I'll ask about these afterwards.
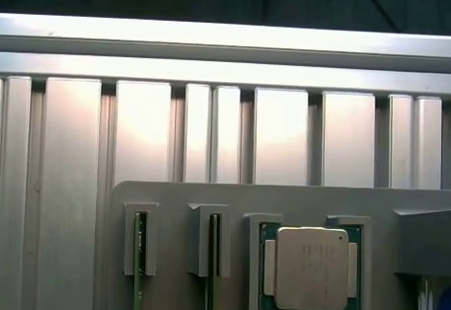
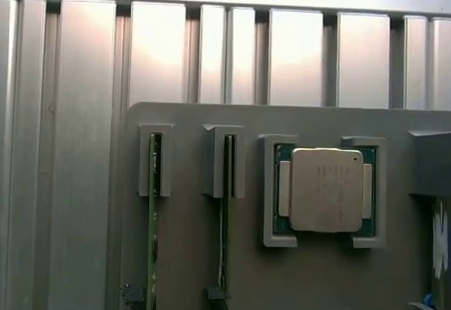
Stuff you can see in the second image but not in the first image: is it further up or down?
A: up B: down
B: down
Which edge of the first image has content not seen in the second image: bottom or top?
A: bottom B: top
B: top
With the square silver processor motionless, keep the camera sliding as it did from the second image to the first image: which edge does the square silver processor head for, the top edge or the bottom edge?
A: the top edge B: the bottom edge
B: the bottom edge
